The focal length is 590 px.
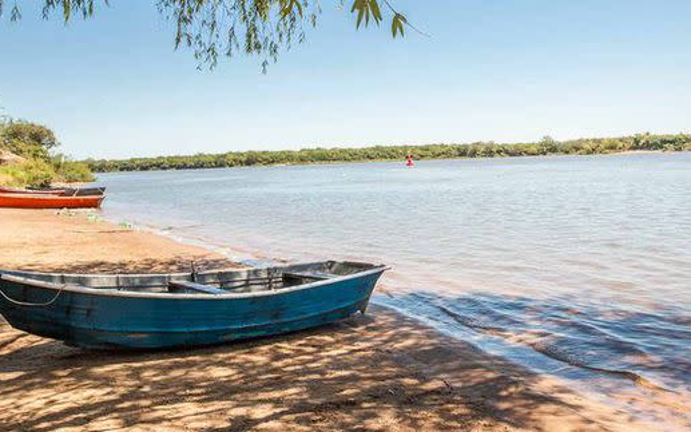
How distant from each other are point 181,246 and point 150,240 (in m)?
1.94

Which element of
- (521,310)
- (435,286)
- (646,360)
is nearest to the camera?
(646,360)

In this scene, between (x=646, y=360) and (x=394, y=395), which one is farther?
(x=646, y=360)

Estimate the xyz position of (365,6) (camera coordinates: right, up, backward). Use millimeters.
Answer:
(114, 1152, -3184)

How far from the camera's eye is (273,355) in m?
7.38

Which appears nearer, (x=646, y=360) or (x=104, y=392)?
(x=104, y=392)

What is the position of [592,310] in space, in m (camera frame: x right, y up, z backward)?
(4.15, -1.60, -9.53)

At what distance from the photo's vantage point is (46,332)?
688 centimetres

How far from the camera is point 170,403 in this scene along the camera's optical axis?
5.67 m

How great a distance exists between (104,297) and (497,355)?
4.68m

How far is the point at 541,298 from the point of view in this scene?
1054 cm

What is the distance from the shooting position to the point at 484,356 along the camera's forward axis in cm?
731

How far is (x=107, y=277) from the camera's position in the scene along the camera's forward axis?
7844 mm

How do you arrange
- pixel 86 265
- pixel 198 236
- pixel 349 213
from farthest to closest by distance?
1. pixel 349 213
2. pixel 198 236
3. pixel 86 265

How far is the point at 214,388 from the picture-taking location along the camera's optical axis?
612 cm

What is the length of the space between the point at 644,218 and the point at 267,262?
1439 cm

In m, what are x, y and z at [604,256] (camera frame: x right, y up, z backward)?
(6.67, -1.04, -14.51)

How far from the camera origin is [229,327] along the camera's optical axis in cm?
751

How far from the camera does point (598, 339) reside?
26.4 feet

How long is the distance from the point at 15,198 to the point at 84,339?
92.5 feet

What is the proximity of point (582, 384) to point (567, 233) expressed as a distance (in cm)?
1315

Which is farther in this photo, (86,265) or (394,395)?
(86,265)

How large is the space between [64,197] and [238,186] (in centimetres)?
3112
